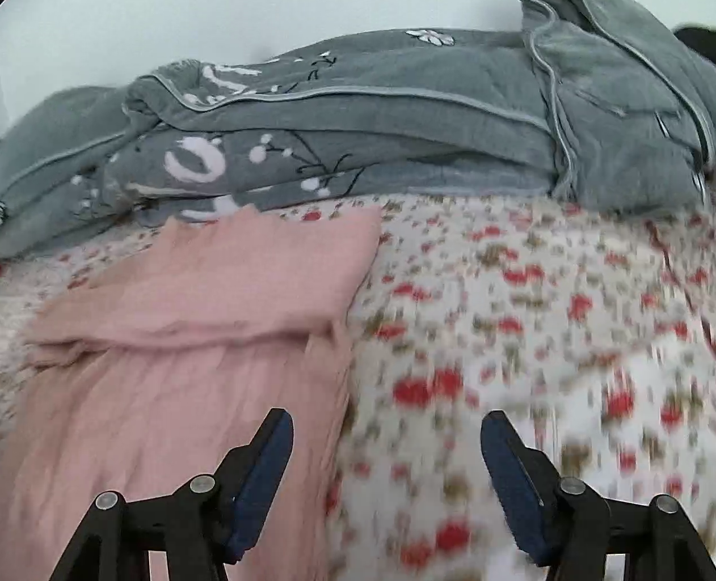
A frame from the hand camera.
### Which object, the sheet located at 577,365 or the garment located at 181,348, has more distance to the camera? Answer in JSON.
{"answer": "garment"}

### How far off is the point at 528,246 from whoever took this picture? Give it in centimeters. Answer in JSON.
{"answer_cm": 31.0}

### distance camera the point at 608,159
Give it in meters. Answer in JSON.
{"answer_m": 0.304}

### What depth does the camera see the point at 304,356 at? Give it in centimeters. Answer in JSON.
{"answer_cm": 22.4}

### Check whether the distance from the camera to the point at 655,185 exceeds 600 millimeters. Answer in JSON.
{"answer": false}

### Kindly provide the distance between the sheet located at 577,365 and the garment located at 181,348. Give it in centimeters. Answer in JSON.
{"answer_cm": 28.6}

